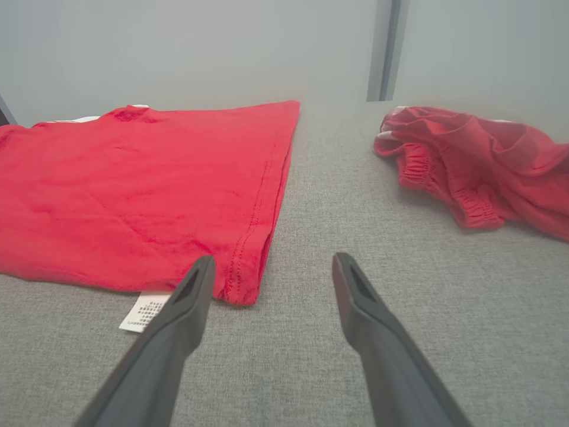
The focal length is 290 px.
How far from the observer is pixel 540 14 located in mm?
644

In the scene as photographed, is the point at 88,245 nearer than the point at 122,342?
No

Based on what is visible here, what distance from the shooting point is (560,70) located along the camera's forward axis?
2.326 ft

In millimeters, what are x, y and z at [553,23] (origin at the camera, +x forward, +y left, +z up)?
(652, -577, 408)

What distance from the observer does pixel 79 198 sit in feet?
0.816

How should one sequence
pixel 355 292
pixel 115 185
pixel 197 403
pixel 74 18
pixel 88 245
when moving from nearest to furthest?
pixel 355 292, pixel 197 403, pixel 88 245, pixel 115 185, pixel 74 18

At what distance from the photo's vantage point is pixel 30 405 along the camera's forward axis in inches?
5.33

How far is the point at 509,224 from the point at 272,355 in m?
0.195

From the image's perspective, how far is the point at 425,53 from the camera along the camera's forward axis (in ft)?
2.288

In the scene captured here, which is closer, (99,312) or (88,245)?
(99,312)

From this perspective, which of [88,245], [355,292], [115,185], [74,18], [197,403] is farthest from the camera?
[74,18]

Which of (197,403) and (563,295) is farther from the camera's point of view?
(563,295)

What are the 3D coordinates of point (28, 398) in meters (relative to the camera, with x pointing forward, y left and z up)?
(0.138, 0.137, -0.099)

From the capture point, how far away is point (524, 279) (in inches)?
7.20

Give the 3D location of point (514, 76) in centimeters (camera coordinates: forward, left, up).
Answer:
(72.4, -54.3, 32.2)

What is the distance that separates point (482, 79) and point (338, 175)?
2.253 ft

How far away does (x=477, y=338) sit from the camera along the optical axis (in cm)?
15.6

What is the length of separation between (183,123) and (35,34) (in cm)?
58.4

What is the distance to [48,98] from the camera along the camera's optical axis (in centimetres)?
74.1

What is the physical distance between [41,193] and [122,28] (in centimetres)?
56.8

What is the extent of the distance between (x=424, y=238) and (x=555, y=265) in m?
0.082

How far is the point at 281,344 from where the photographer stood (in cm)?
15.5

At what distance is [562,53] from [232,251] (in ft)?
3.017
